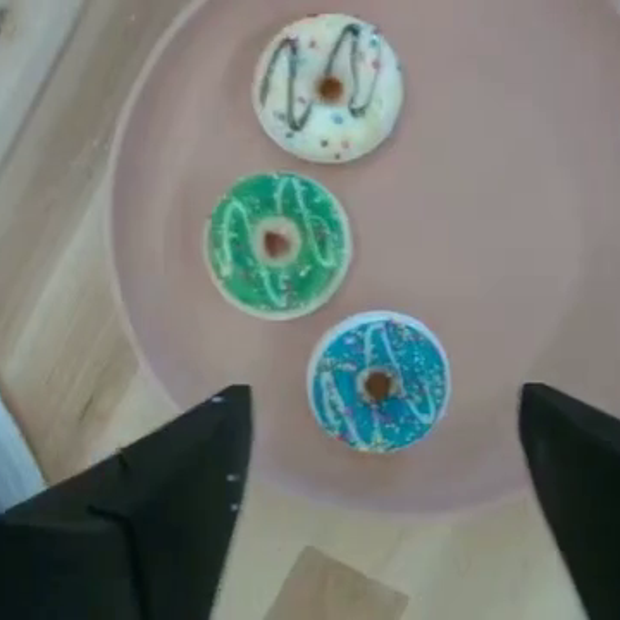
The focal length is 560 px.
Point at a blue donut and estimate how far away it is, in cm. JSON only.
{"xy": [379, 345], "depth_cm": 18.9}
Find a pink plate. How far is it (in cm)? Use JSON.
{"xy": [520, 200], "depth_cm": 19.9}
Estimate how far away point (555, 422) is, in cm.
9.1
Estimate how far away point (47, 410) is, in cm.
20.9
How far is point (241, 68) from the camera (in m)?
0.188
